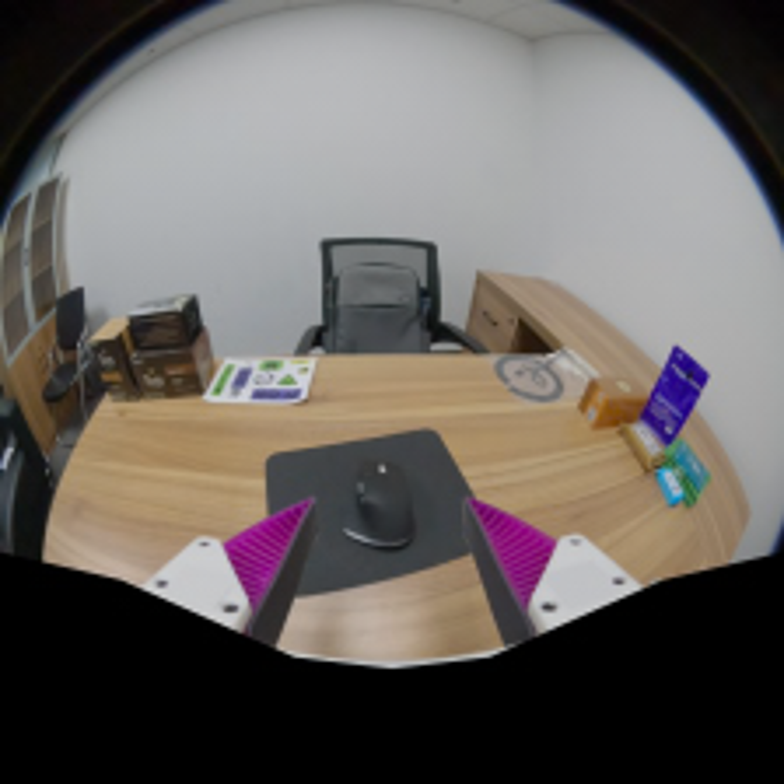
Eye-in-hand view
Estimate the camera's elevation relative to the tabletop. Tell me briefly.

The lens's height over the tabletop is 330 millimeters.

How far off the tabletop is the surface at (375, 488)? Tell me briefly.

Measured up from the tabletop, the surface at (375, 488) is at 27 millimeters.

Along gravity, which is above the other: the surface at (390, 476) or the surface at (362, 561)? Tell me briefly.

Of the surface at (390, 476) and the surface at (362, 561), the surface at (390, 476) is higher.

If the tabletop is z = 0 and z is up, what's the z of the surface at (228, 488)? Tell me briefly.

Measured up from the tabletop, the surface at (228, 488) is at 0 millimeters.

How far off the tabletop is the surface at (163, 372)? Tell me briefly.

Measured up from the tabletop, the surface at (163, 372) is at 61 millimeters.

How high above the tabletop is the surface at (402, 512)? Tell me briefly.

The surface at (402, 512) is 23 millimeters above the tabletop.

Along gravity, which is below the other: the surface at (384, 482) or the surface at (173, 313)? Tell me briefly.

The one that's lower is the surface at (384, 482).

